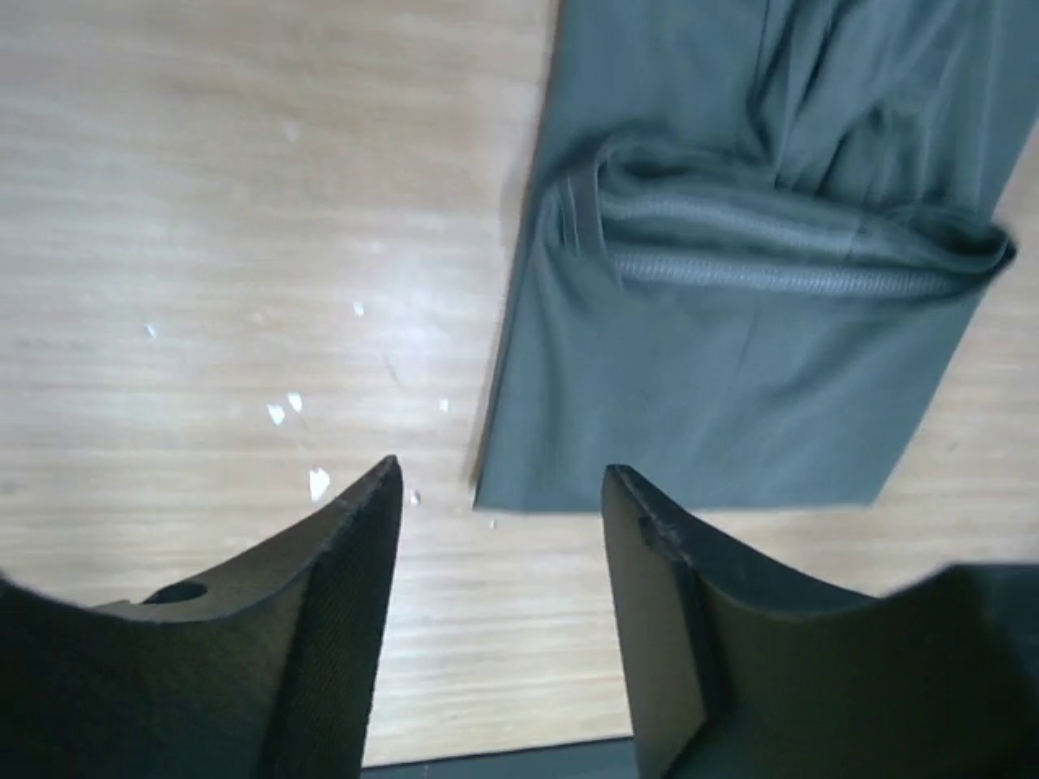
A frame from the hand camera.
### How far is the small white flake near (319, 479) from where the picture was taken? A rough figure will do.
Close to 301 mm.

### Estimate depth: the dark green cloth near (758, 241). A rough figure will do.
I'd say 278 mm.

